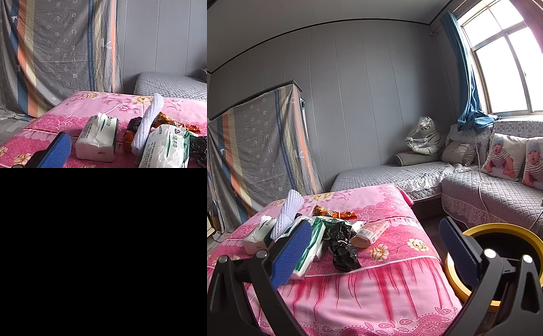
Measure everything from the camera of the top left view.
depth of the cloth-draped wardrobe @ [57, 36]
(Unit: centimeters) 168.7
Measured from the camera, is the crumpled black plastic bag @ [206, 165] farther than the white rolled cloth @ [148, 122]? No.
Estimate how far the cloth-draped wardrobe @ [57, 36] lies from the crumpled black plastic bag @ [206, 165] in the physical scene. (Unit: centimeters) 169.7
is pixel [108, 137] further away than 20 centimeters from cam Yes.
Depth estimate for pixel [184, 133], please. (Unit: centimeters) 34.2
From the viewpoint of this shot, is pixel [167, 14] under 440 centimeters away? Yes.
